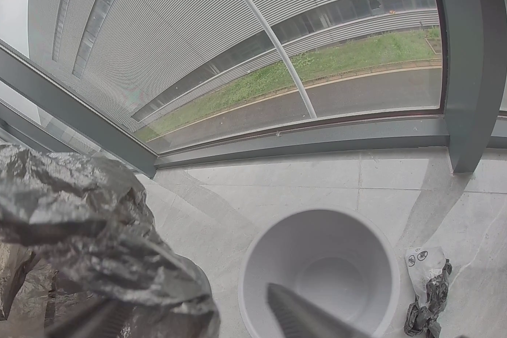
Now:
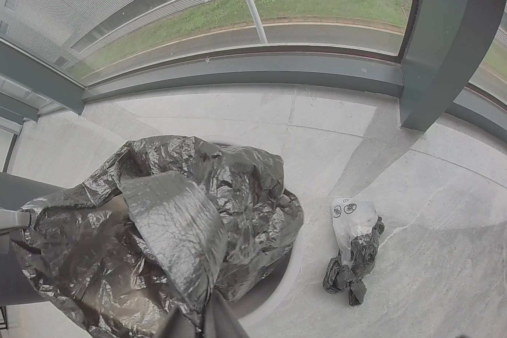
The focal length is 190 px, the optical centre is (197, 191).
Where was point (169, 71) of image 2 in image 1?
[242, 144]
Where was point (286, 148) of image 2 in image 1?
[359, 209]
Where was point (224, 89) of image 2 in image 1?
[295, 159]
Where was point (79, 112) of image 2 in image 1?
[151, 176]
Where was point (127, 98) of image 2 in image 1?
[199, 167]
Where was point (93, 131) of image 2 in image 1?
[165, 195]
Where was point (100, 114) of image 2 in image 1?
[173, 180]
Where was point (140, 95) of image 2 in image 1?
[213, 164]
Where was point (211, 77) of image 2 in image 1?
[283, 149]
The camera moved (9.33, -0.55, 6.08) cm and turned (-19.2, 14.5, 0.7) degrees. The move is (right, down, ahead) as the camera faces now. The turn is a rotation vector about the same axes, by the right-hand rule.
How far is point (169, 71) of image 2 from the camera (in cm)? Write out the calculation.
In image 1: (242, 144)
Lens distortion: too large to triangulate
Depth ≈ 57.8 cm
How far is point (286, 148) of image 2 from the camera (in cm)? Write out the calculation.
In image 1: (359, 209)
Lens distortion: too large to triangulate
Depth ≈ 40.5 cm
